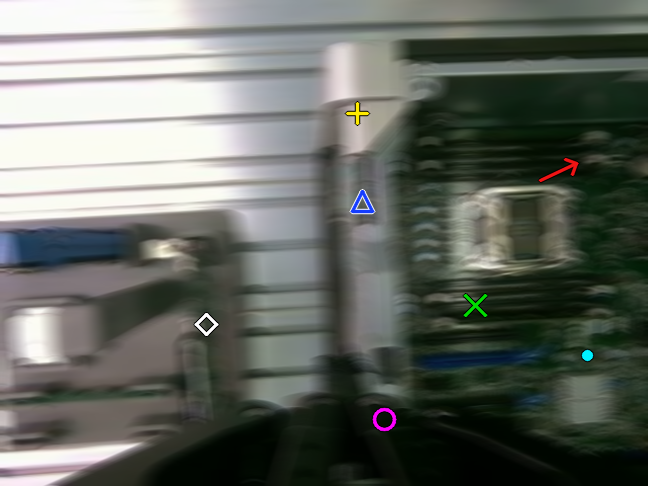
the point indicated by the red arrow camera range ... 35.5 cm
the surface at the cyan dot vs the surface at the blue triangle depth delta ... 14.4 cm
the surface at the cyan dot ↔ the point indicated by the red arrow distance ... 17.7 cm
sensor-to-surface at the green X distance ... 35.8 cm
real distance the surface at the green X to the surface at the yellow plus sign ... 22.7 cm
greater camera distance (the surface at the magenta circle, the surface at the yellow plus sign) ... the surface at the yellow plus sign
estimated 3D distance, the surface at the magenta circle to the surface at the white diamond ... 23.7 cm
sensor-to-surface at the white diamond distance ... 31.1 cm
